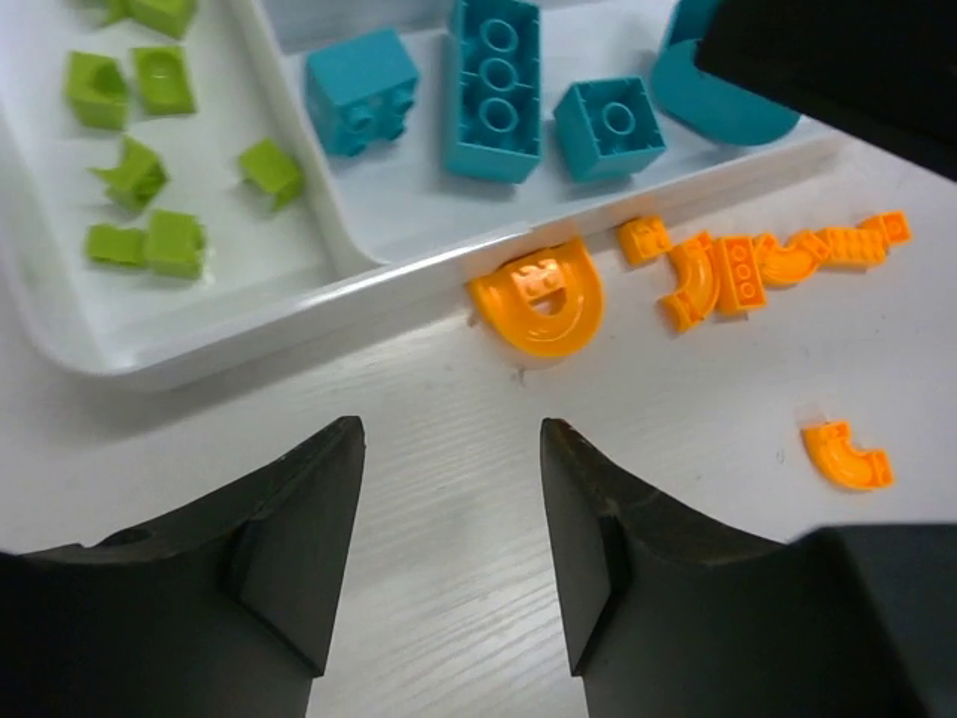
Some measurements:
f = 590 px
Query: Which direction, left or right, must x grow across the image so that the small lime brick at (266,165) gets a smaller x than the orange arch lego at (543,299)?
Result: Right.
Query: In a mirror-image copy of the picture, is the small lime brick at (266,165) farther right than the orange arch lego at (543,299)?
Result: Yes.
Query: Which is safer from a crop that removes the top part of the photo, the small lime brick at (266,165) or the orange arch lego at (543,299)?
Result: The orange arch lego.
